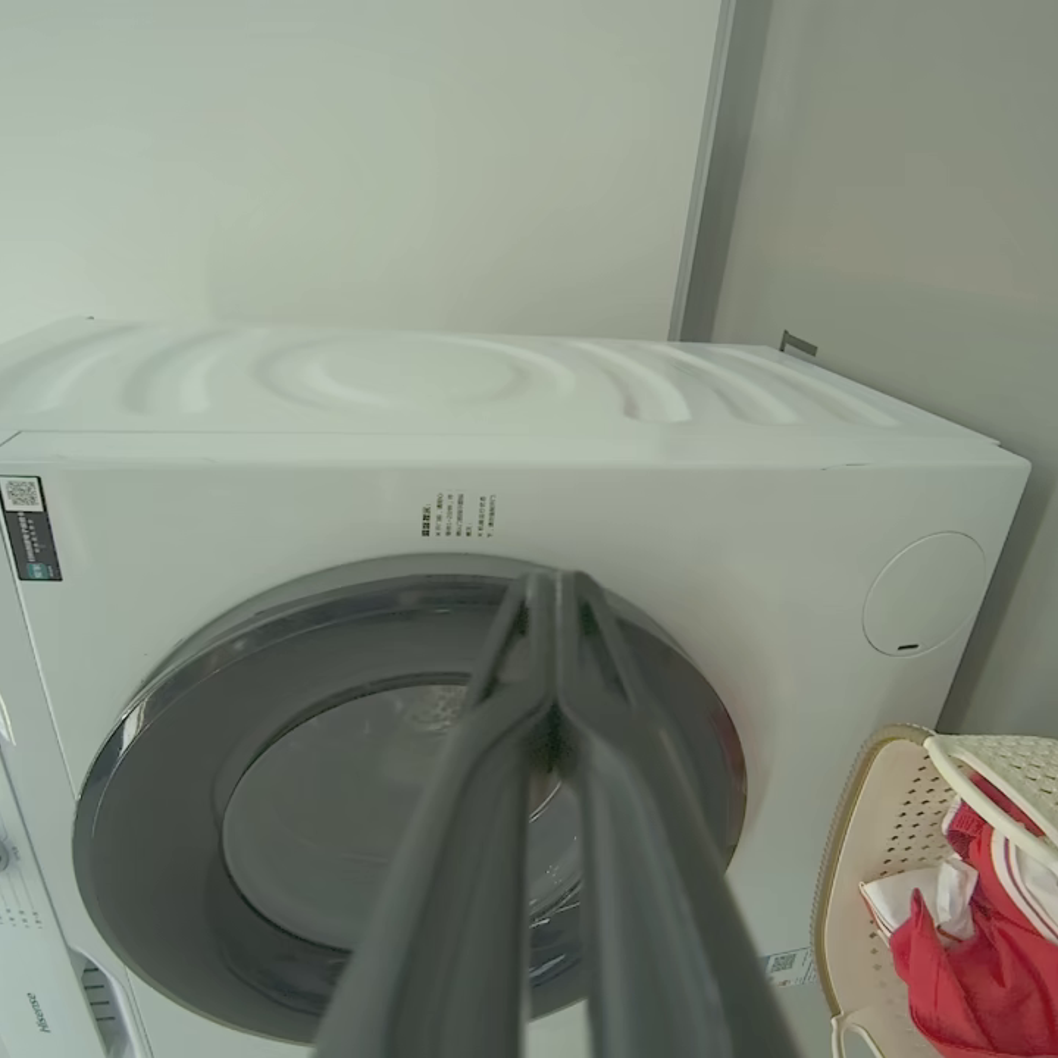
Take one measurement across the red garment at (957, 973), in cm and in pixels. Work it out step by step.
Physical size ≈ 9.2 cm
Edge pixels: (910, 1005), (1031, 925)
Size in pixels = √((1031 − 910)² + (1005 − 925)²) = 145 px
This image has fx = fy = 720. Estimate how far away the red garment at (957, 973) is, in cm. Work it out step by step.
Distance from the camera = focal length × physical size / size in pixels = 720 × 9.2 / 145 = 45.7 cm
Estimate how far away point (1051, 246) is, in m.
0.53
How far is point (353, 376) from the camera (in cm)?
58.8
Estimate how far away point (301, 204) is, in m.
0.85
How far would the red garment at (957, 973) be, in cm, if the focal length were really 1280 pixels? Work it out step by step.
Distance from the camera = focal length × physical size / size in pixels = 1280 × 9.2 / 145 = 81.2 cm
